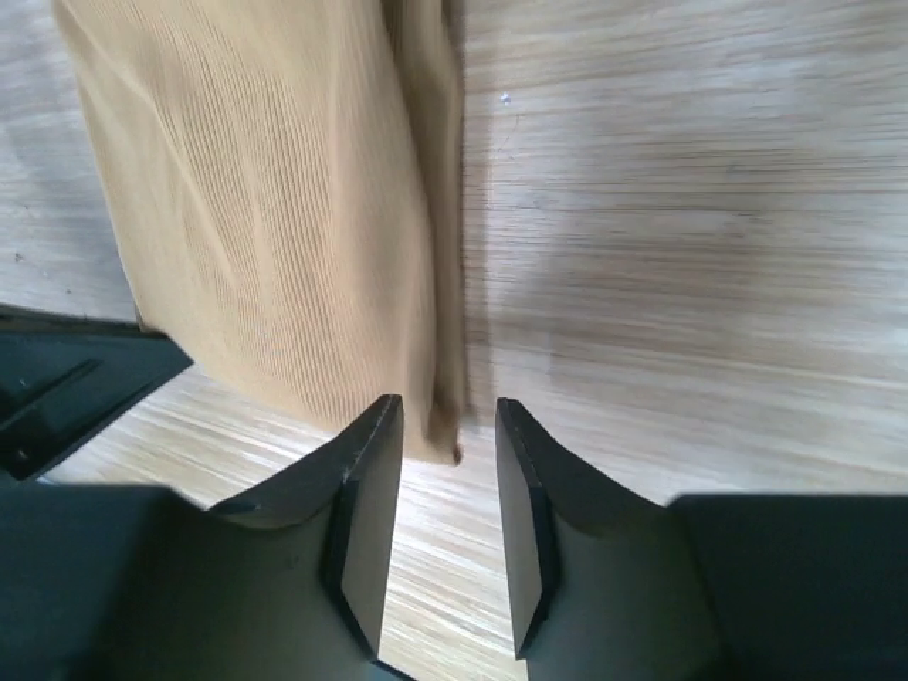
With respect to the fingers, the ribbed cloth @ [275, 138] is located on the left.
The axial distance from the jaws to the ribbed cloth is 0.067 meters.
